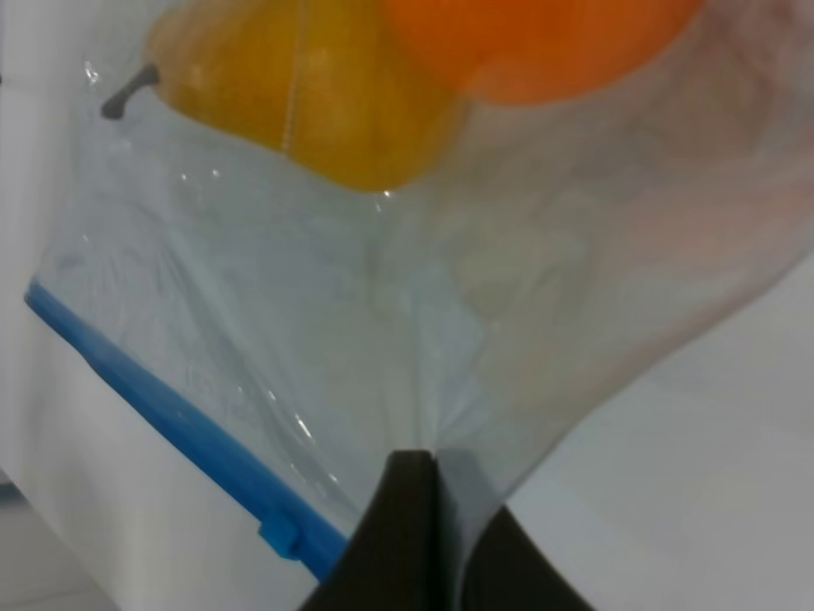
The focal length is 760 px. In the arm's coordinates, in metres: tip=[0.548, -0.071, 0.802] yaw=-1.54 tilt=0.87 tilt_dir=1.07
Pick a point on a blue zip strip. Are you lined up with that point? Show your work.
Blue zip strip: pixel (298, 533)
Going straight down, the gripper lands at: (711, 434)
Offset right in the picture ~ -0.155 m
Offset up in the picture ~ -0.052 m
Picture right, in the arm's axes = (cos(yaw), sin(yaw)) = (cos(-1.54), sin(-1.54)) = (0.031, -1.000)
Picture up, in the arm's axes = (-sin(yaw), cos(yaw)) = (1.000, 0.031)
Move = offset right * picture right + offset up * picture up = -0.155 * (0.031, -1.000) + (-0.052) * (1.000, 0.031) = (-0.057, 0.153) m
New position = tip + move = (0.548, -0.071) + (-0.057, 0.153) = (0.491, 0.082) m
Distance to move = sqrt((-0.057)**2 + 0.153**2) = 0.163 m
Lined up (within 0.02 m)? 0.163 >= 0.02, so no
